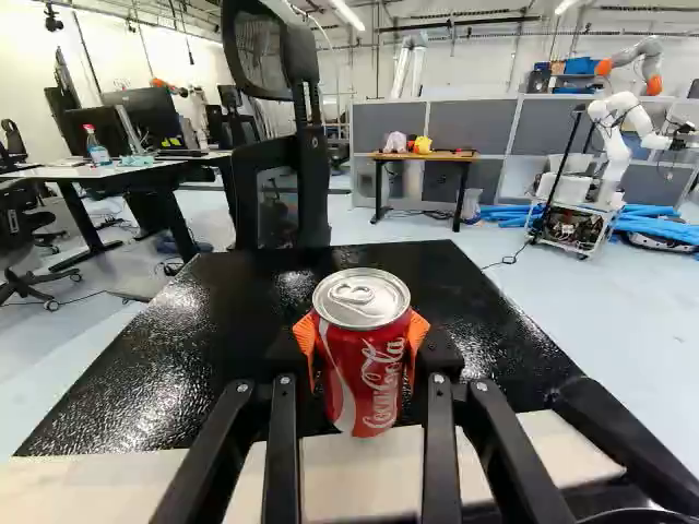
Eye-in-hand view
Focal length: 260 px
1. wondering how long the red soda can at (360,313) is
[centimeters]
11.4
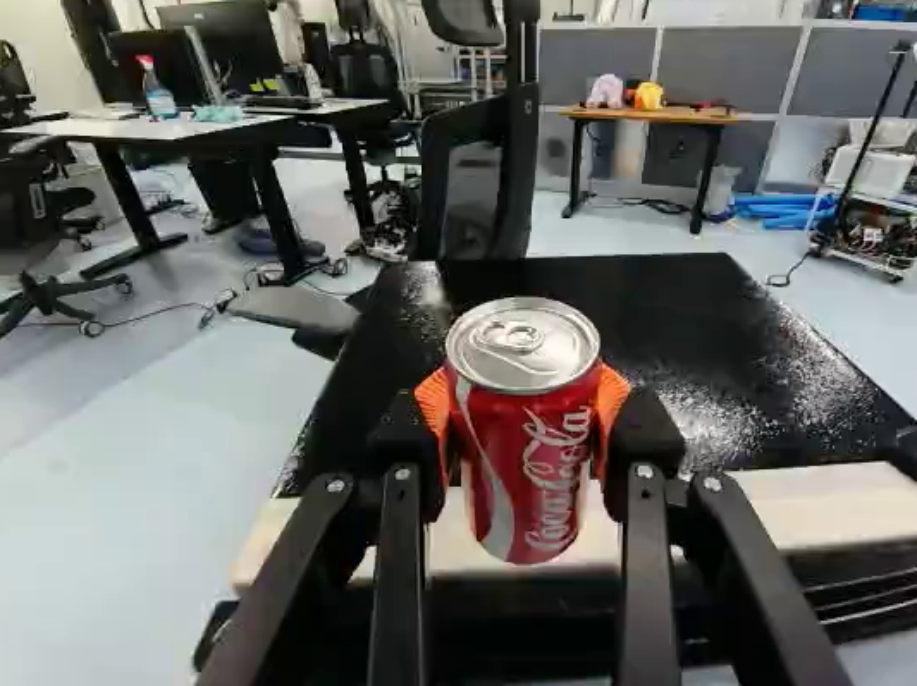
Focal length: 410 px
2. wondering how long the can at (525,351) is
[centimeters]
11.7
